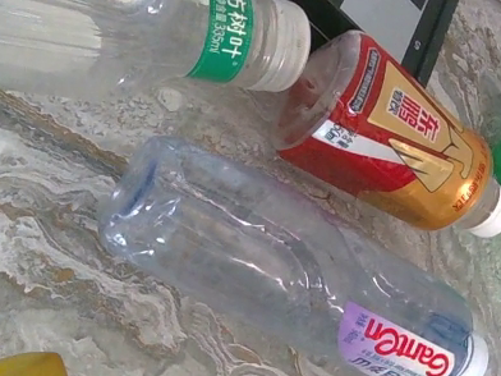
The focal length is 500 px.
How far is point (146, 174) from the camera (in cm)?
15.5
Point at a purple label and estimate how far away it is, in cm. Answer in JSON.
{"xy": [386, 352], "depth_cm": 19.6}
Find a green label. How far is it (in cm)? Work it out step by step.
Pixel: (230, 30)
Edge pixels: (208, 28), (252, 35)
Apparent span = √((252 - 208)² + (35 - 28)²) = 45 px
Real span ≈ 1.7 cm
Distance = focal length × real span / apparent span = 500 × 1.7 / 45 = 18.9 cm
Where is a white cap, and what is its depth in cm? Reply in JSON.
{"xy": [474, 368], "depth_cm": 23.2}
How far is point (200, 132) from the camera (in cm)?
22.2
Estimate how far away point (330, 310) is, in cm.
18.3
